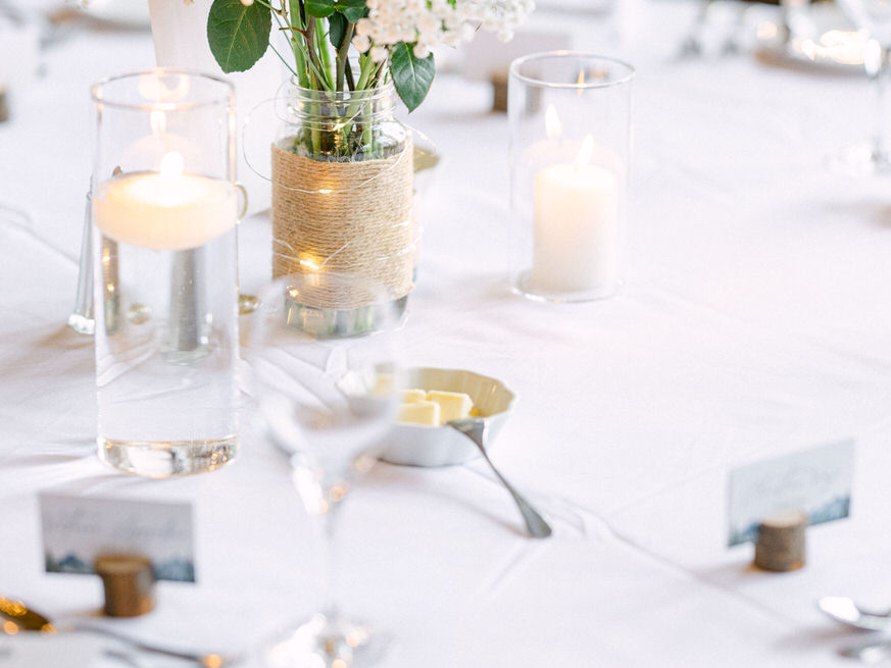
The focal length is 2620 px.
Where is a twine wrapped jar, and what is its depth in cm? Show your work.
Position in the image: (343, 192)
Edges: (328, 91), (364, 332)
Apparent size = sqrt((364 - 328)**2 + (332 - 91)**2) = 244 px
Actual size ~ 15.0 cm
Depth = focal length * actual size / apparent size = 2620 * 15.0 / 244 = 161.1 cm
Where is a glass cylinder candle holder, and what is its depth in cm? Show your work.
Position in the image: (165, 271)
Edges: (162, 69), (168, 476)
Apparent size = sqrt((168 - 162)**2 + (476 - 69)**2) = 407 px
Actual size ~ 22.7 cm
Depth = focal length * actual size / apparent size = 2620 * 22.7 / 407 = 146.1 cm
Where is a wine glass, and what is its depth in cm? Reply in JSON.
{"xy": [327, 430], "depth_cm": 129.1}
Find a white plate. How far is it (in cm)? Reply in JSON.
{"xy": [848, 43], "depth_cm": 228.7}
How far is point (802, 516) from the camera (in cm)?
138.8
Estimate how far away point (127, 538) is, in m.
1.359
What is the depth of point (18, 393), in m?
1.572
